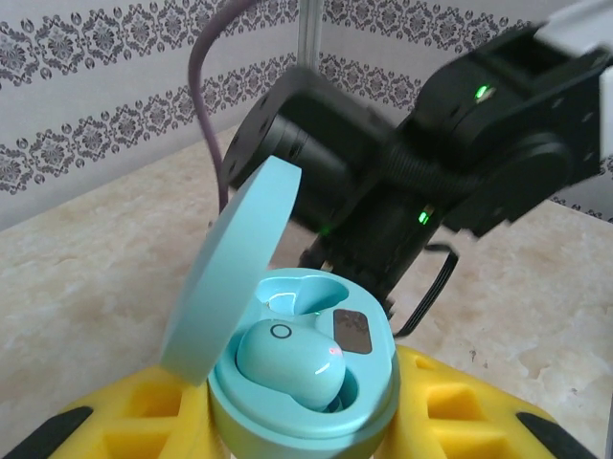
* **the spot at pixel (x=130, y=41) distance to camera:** 0.55 m.
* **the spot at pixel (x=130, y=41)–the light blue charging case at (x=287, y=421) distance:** 0.64 m.
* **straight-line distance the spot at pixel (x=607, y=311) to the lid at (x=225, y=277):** 0.57 m.
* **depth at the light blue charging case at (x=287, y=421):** 0.06 m.
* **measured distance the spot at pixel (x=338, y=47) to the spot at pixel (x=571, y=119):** 0.75 m.
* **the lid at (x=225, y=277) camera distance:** 0.06 m.
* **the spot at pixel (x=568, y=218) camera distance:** 0.60 m.
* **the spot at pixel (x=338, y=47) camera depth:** 0.82 m.
